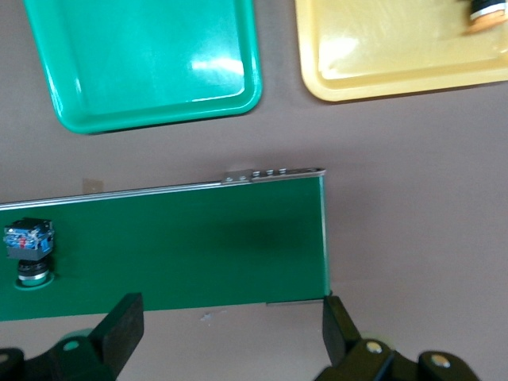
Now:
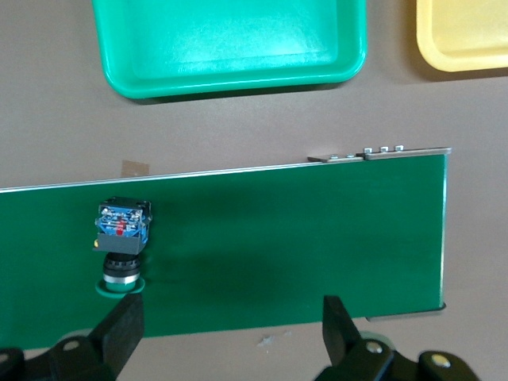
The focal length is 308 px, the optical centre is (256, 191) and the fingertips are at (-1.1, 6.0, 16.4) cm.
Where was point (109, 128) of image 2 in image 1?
[69, 154]
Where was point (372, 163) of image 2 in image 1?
[258, 185]
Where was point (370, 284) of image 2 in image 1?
[267, 278]
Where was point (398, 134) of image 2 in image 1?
[298, 149]
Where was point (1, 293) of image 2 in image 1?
out of view
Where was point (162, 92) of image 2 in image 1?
[102, 128]
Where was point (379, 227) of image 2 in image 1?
[268, 235]
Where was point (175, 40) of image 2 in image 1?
[113, 83]
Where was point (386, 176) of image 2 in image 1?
[270, 195]
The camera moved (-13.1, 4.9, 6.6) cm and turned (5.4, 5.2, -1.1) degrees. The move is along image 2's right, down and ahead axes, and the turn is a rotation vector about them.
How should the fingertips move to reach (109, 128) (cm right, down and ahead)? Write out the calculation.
In image 1: (69, 154)
Lens distortion: small
With the camera's turn undone = (69, 154) rotated by (-5.4, -5.2, 1.1) degrees = (31, 178)
Parallax in x = 31 − 109 = -78 px
Pixels from centre = 31 − 256 = -225 px
Depth = (focal length × move right − pixels from centre × move ahead) ÷ parallax = (308 × (-13.1) − (-225) × 6.6) ÷ (-78) = (-4034.8 − (-1485)) ÷ (-78) = -2549.8 ÷ (-78) = 32.7 cm
Right of the camera = (x − centre x) × depth ÷ focal length = (109 − 256) × 32.7 ÷ 308 = -15.6 cm
Down from the camera = (y − centre y) × depth ÷ focal length = (128 − 191) × 32.7 ÷ 308 = -6.7 cm
From the fingertips = (right, down, depth) − fingertips = (-15.6, -6.7, 32.7) − (-1.1, 6.0, 16.4) = (-14.5, -12.7, 16.3) cm
Would the fingertips close on that exact spot? no
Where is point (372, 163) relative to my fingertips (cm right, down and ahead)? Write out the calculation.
In image 1: (258, 185)
Lens distortion: small
With the camera's turn undone = (258, 185) rotated by (-5.4, -5.2, 1.1) degrees = (230, 214)
Parallax in x = 230 − 372 = -142 px
Pixels from centre = 230 − 256 = -26 px
Depth = (focal length × move right − pixels from centre × move ahead) ÷ parallax = (308 × (-13.1) − (-26) × 6.6) ÷ (-142) = (-4034.8 − (-171.6)) ÷ (-142) = -3863.2 ÷ (-142) = 27.2 cm
Right of the camera = (x − centre x) × depth ÷ focal length = (372 − 256) × 27.2 ÷ 308 = 10.2 cm
Down from the camera = (y − centre y) × depth ÷ focal length = (163 − 191) × 27.2 ÷ 308 = -2.5 cm
From the fingertips = (right, down, depth) − fingertips = (10.2, -2.5, 27.2) − (-1.1, 6.0, 16.4) = (11.3, -8.5, 10.8) cm
Would the fingertips close on that exact spot? no
